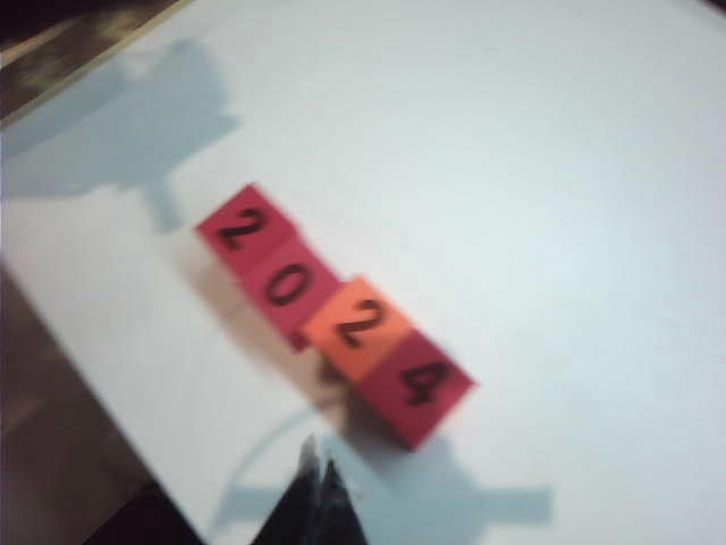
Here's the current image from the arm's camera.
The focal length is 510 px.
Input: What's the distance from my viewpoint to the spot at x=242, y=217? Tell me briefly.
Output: Around 34.0 cm.
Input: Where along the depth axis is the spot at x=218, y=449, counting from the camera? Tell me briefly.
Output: Maybe 33.8 cm.
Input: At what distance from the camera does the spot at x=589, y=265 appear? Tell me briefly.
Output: I'd estimate 36.7 cm.
